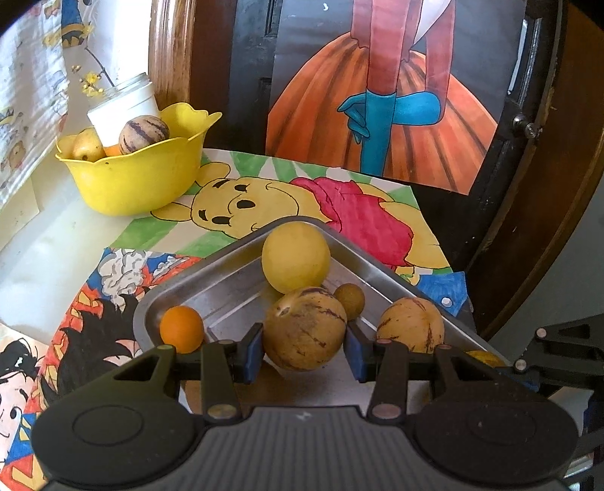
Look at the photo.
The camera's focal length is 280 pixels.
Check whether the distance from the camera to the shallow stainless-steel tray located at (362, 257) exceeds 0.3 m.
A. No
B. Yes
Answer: A
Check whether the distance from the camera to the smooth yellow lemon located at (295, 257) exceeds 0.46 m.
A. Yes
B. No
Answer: B
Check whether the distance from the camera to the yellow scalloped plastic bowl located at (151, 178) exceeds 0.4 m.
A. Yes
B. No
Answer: B
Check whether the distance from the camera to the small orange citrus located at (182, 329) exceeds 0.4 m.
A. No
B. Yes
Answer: A
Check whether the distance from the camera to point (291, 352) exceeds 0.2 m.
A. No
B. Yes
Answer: A
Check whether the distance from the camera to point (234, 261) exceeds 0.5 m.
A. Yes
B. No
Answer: B
